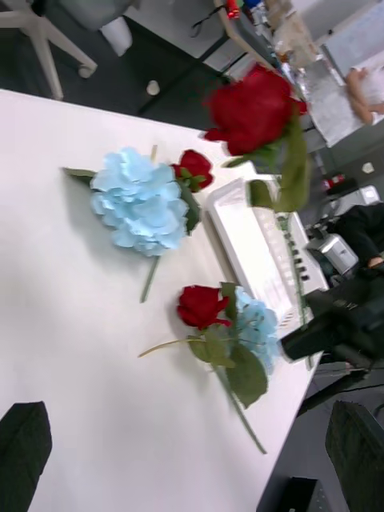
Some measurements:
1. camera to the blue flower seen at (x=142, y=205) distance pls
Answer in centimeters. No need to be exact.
43 centimeters.
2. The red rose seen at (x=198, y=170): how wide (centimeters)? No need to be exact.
8 centimeters.
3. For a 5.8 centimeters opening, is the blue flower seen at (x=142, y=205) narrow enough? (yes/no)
No.
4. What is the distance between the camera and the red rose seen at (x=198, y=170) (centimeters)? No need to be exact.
62 centimeters.
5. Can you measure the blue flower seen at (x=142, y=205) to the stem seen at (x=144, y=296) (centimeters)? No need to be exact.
14 centimeters.
